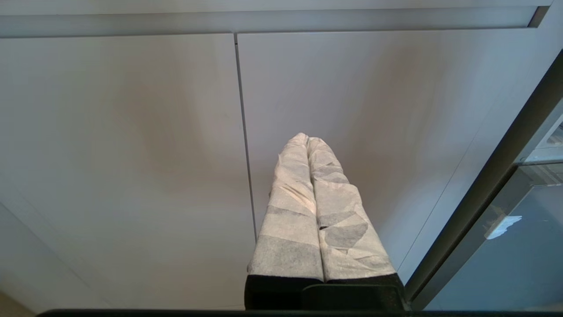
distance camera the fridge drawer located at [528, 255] 80.4 centimetres
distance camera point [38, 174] 52.3 centimetres
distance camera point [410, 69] 46.5 centimetres
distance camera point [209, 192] 61.2 centimetres
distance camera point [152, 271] 82.0 centimetres
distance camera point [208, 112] 47.6 centimetres
